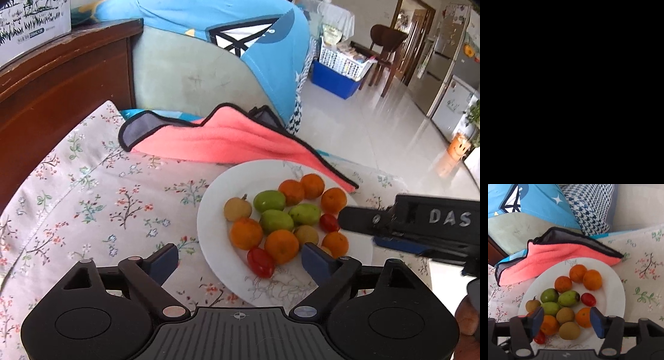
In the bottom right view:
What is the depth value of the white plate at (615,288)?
8.5 inches
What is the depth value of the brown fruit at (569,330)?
7.7 inches
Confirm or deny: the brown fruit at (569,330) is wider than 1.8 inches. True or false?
false
